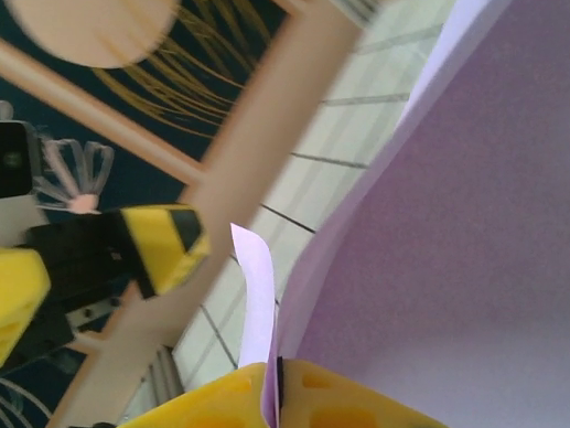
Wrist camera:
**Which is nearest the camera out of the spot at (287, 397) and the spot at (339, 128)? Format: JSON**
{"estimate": "spot at (287, 397)"}

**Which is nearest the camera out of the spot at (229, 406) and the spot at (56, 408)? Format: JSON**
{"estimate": "spot at (229, 406)"}

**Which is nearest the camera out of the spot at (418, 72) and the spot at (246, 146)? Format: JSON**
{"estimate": "spot at (418, 72)"}

